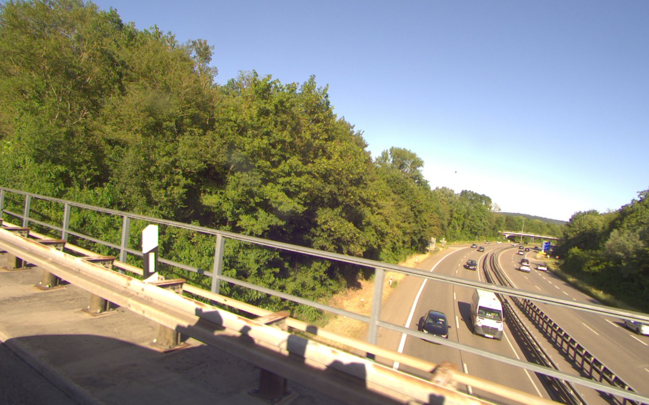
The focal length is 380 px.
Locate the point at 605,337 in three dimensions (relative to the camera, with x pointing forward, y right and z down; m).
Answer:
(32.02, 23.98, 11.11)

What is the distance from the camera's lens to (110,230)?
14.9 m

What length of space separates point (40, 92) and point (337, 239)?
1781 cm

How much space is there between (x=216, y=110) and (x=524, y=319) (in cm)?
3232

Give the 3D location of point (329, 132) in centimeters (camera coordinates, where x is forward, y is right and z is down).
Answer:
(2721, 35, -477)

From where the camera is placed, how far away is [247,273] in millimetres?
19657

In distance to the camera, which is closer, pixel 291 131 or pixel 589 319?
pixel 291 131

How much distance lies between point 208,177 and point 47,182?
868 cm

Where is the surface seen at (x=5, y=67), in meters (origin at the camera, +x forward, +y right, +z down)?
(16.17, -13.27, -5.41)

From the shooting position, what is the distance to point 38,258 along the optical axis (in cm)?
475

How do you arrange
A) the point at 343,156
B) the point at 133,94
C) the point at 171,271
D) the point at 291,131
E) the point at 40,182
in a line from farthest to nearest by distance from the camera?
1. the point at 343,156
2. the point at 291,131
3. the point at 133,94
4. the point at 40,182
5. the point at 171,271

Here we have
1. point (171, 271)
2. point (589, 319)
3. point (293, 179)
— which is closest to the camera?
point (171, 271)

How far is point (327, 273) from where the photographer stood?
115ft

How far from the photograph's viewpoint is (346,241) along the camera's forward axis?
85.8ft

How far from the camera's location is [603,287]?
63508mm

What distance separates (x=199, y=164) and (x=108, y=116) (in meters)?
4.19

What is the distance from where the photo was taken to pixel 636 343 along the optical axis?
31.6 meters

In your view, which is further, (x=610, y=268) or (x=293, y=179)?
(x=610, y=268)

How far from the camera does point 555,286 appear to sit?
205 ft

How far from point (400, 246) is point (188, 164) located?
1881 inches

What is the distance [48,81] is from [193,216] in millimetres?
8294

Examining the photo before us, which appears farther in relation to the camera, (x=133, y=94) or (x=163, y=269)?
(x=133, y=94)

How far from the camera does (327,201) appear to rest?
85.6 feet
